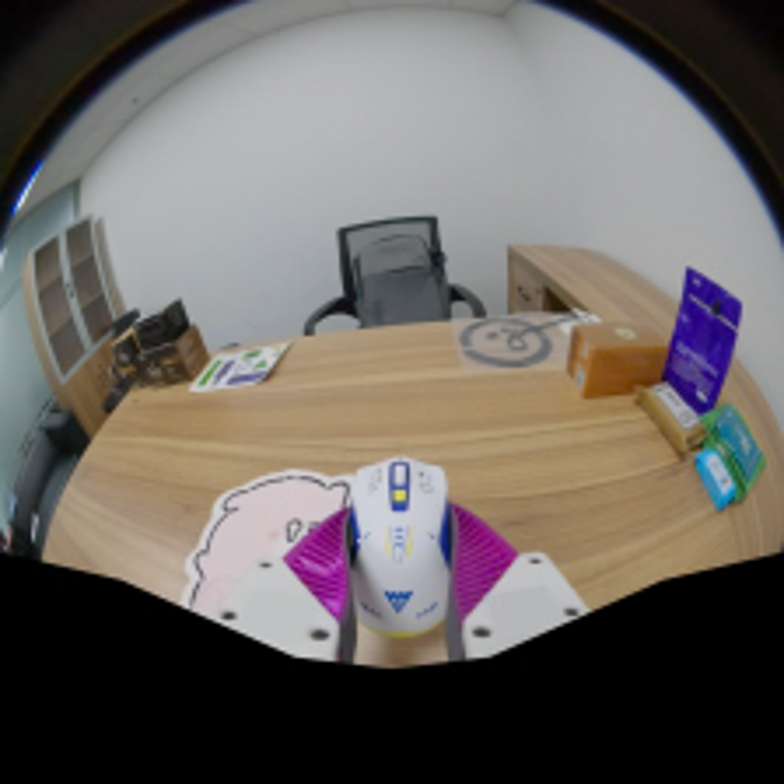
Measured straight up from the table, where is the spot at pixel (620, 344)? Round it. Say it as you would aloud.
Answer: three inches
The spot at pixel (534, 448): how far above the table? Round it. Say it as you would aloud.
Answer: zero inches
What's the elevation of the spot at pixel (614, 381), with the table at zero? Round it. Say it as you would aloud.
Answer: one inch
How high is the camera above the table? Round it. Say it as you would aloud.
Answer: ten inches
